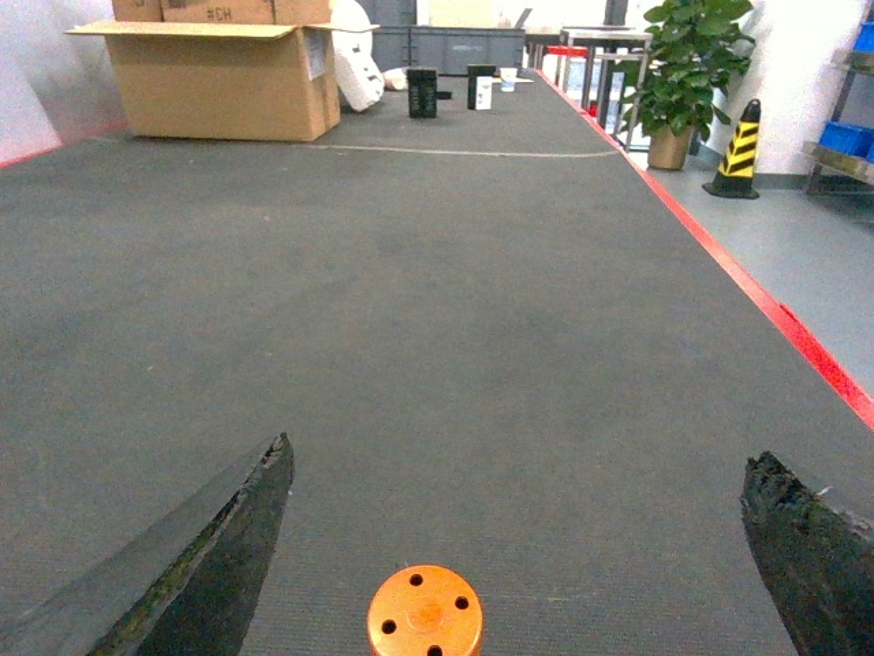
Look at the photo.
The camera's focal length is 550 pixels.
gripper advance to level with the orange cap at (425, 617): 2 inches
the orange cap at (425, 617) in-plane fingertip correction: Left by 1 inch and down by 5 inches
